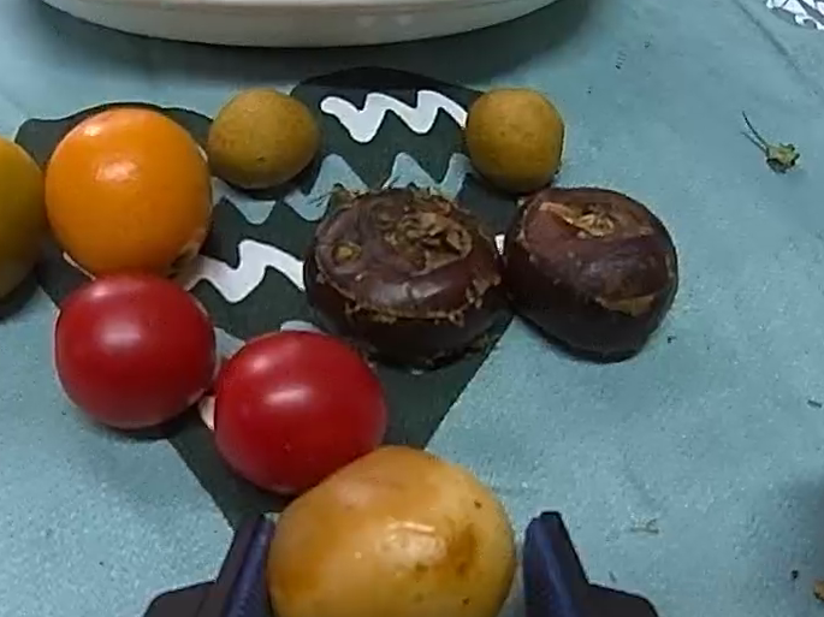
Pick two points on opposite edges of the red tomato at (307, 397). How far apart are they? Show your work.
Actual size ≈ 2.9 cm
Endpoints: (220, 450), (366, 362)
Size in the image = √((366 - 220)² + (450 - 362)²) = 170 px
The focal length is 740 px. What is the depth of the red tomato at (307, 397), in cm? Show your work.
Depth = focal length · actual size / size in the image = 740 · 2.9 / 170 = 12.6 cm
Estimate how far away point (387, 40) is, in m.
0.20
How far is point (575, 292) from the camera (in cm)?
15.0
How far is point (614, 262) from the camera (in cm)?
15.1
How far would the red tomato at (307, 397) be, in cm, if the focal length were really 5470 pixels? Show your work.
Depth = focal length · actual size / size in the image = 5470 · 2.9 / 170 = 93.3 cm
